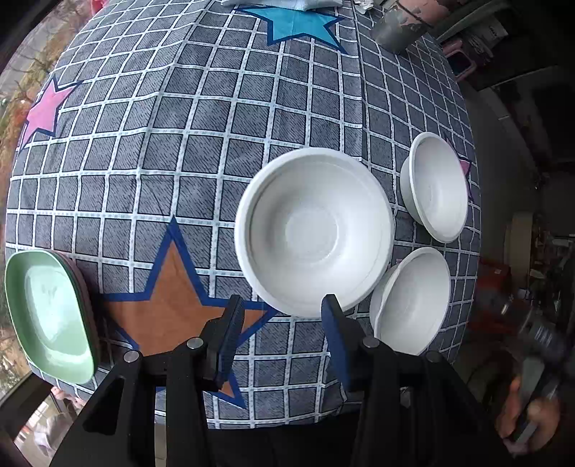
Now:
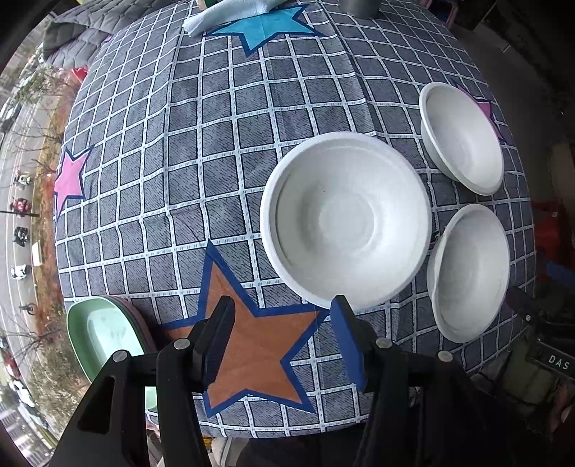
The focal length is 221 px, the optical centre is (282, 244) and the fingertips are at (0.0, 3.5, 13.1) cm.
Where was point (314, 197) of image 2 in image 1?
[288, 202]
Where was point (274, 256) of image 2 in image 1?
[243, 250]
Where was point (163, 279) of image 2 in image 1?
[115, 246]
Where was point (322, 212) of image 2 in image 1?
[292, 219]
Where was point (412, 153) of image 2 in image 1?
[387, 186]
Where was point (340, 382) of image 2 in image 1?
[274, 382]
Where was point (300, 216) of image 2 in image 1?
[270, 217]
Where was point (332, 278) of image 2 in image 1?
[284, 282]
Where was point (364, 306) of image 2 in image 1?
[310, 315]
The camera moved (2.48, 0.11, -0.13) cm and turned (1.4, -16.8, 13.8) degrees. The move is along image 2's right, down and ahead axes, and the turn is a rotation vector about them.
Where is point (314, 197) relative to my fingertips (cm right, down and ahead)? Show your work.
In image 1: (288, 202)
Lens distortion: small
Without the rotation = (288, 202) rotated by (-1.4, 16.8, -13.8) degrees = (344, 198)
Parallax in x = 344 - 314 = 30 px
Pixels from centre = 344 - 282 = 62 px
Depth = (focal length · move right - pixels from centre · move ahead) / parallax = (221 · 2.48 - 62 · (-0.13)) / 30 = (548.08 - (-8.06)) / 30 = 556.14 / 30 = 18.5 cm
Right of the camera ≈ 2.7 cm
Down from the camera ≈ -4.1 cm
From the fingertips = (right, down, depth) - fingertips = (2.7, -4.1, 18.5) - (0.0, 3.5, 13.1) = (2.7, -7.6, 5.4) cm
Would closing now pinch that exact spot? no
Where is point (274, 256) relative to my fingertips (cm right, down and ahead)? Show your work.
In image 1: (243, 250)
Lens distortion: small
Without the rotation = (243, 250) rotated by (-1.4, 16.8, -13.8) degrees = (311, 257)
Parallax in x = 311 - 274 = 37 px
Pixels from centre = 311 - 282 = 29 px
Depth = (focal length · move right - pixels from centre · move ahead) / parallax = (221 · 2.48 - 29 · (-0.13)) / 37 = (548.08 - (-3.77)) / 37 = 551.85 / 37 = 14.9 cm
Right of the camera = (x - centre x) · depth / focal length = (274 - 282) · 14.9 / 221 = -0.5 cm
Down from the camera = (y - centre y) · depth / focal length = (256 - 244) · 14.9 / 221 = 0.8 cm
From the fingertips = (right, down, depth) - fingertips = (-0.5, 0.8, 14.9) - (0.0, 3.5, 13.1) = (-0.5, -2.7, 1.8) cm
Would closing now pinch that exact spot? no
